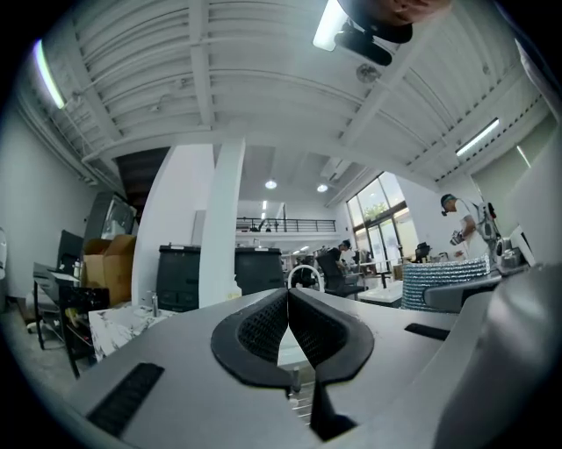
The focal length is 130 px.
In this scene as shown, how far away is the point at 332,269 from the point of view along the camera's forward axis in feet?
5.887

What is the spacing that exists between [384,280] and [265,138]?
2.181 metres

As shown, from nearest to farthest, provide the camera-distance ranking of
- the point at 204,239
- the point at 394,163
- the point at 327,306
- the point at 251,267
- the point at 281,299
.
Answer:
the point at 327,306 → the point at 281,299 → the point at 204,239 → the point at 251,267 → the point at 394,163

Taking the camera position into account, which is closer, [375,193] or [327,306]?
[327,306]

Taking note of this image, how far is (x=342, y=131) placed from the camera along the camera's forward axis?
5.434ft

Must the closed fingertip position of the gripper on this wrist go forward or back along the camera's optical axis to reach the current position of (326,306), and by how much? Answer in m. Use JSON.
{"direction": "back", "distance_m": 0.038}

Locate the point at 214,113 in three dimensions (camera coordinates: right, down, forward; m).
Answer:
(-0.906, -1.457, 1.315)

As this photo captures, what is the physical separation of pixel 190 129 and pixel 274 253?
1844mm

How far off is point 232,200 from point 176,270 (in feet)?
2.829

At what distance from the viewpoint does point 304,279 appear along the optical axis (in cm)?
360.0

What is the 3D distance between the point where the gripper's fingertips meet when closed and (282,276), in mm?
1293

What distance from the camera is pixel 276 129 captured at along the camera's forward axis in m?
1.535

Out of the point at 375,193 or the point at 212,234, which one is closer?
the point at 212,234

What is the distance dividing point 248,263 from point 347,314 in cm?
124.2

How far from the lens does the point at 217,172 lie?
110.5cm

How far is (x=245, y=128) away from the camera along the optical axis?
1399 mm

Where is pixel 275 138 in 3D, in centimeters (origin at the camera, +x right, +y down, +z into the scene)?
(-11.4, -110.9, 153.8)

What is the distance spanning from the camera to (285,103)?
1290mm

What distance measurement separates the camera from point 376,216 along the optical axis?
4.964m

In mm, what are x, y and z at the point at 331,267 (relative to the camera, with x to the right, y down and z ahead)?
(683, 614, 1809)

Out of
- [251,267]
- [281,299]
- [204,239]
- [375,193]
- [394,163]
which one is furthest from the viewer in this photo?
[375,193]

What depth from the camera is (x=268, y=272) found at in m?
1.255

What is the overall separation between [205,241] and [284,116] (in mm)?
1748

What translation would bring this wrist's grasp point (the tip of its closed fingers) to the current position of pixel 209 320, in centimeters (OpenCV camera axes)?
(-4.8, -0.2, -5.4)

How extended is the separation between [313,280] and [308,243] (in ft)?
9.824

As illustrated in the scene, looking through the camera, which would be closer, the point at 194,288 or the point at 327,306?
the point at 327,306

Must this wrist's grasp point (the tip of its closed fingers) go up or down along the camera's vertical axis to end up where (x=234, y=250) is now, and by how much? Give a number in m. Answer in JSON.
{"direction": "down", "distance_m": 0.175}
